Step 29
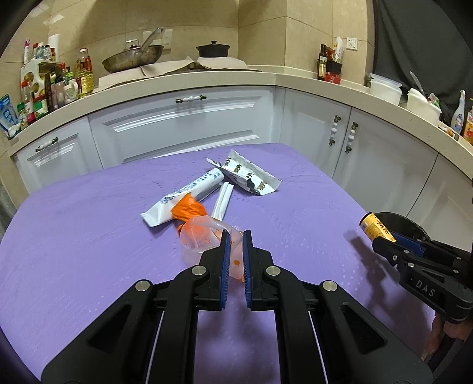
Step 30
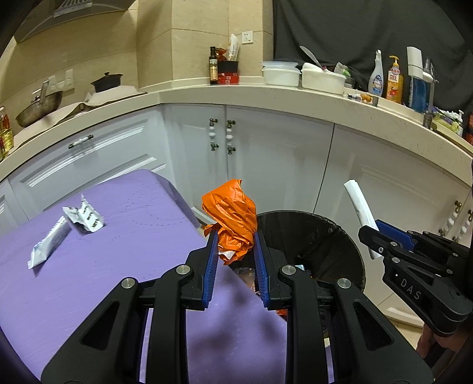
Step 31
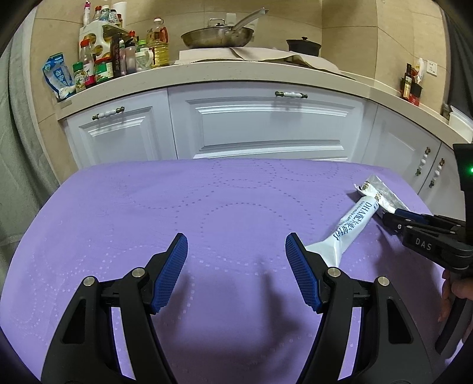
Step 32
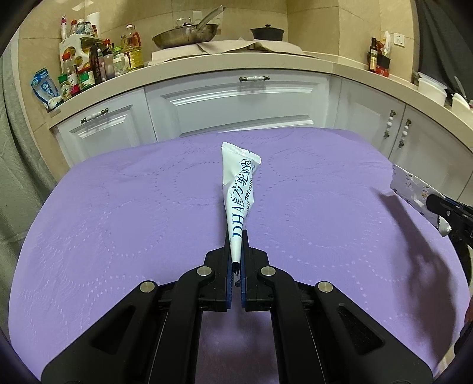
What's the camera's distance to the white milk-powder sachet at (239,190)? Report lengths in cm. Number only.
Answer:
13.6
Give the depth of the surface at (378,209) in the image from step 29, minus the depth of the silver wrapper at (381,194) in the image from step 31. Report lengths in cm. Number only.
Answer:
28.8
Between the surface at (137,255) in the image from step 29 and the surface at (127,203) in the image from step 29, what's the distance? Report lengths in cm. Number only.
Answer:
10.9
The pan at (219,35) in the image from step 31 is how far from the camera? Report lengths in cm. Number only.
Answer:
50.9
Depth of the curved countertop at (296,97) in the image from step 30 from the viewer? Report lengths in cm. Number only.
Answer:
37.1
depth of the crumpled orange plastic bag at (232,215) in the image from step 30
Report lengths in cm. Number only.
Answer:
12.7
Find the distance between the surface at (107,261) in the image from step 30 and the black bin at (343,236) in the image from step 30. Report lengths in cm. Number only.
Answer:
42.3
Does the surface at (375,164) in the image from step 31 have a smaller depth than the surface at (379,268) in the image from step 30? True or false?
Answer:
false
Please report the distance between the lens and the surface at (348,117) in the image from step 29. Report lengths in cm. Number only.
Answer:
52.0
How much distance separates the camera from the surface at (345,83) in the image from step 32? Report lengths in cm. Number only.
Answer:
61.2
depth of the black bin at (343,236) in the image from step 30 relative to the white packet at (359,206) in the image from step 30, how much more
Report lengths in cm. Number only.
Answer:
15.8
